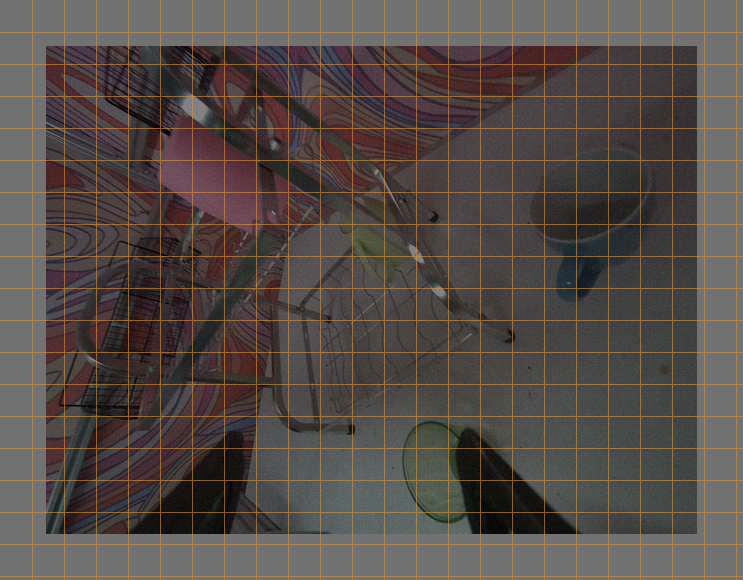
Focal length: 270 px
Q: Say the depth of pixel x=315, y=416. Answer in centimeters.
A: That's 45.0 centimetres.
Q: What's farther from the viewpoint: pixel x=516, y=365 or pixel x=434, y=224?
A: That would be pixel x=434, y=224.
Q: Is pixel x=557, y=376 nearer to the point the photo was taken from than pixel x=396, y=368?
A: yes
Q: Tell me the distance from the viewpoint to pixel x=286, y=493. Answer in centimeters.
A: About 57.4 centimetres.
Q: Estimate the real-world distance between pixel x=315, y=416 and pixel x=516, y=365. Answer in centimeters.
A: It's about 30.9 centimetres.
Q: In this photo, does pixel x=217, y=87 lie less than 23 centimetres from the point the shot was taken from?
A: no
